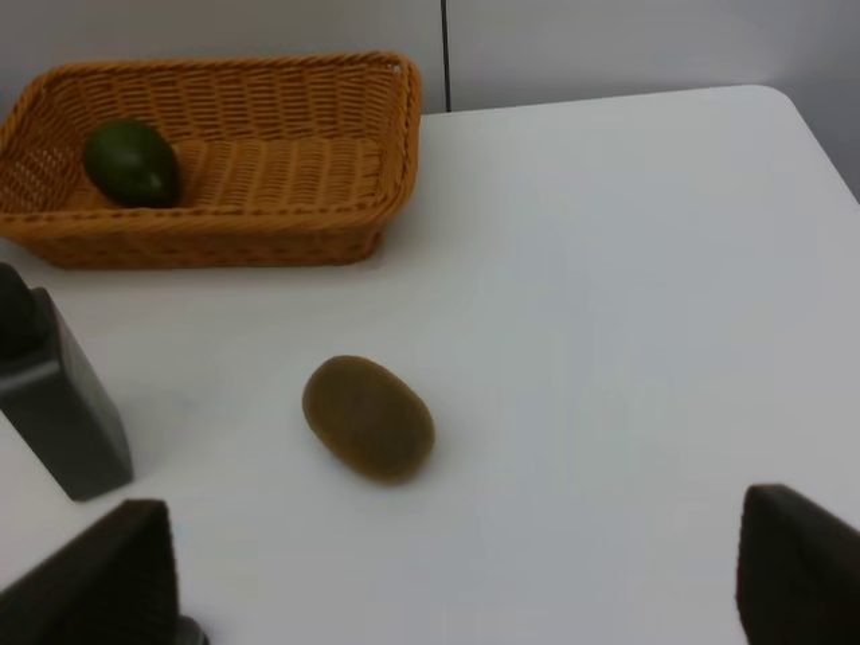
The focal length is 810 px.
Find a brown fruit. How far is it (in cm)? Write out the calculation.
Location: (367, 417)
Opposite edges: (316, 371), (422, 466)
Size in the image = sqrt((422 - 316)**2 + (466 - 371)**2) = 142 px
Real size ~ 8.1 cm
Depth = focal length * real size / size in the image = 810 * 8.1 / 142 = 46.2 cm
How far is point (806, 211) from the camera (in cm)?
57.4
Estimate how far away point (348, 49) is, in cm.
69.1
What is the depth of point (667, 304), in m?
0.521
